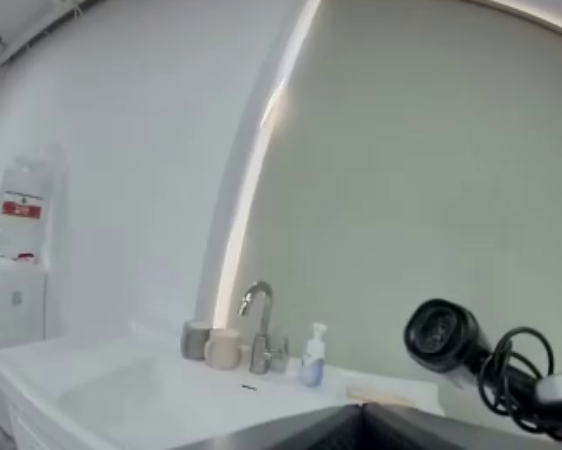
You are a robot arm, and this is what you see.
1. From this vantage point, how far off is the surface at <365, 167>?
I'd say 0.874 m.
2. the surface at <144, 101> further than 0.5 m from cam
yep
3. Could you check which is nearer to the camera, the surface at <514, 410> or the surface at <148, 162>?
Looks like the surface at <514, 410>.
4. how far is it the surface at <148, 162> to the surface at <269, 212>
They're about 0.504 m apart.
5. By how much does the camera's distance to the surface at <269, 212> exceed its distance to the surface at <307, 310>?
Looks like 0.142 m.
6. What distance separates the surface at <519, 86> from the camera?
Its depth is about 0.774 m.
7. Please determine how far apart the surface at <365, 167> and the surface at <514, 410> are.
I get 0.834 m.
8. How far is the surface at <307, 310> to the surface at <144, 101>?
Best guess: 1.088 m.
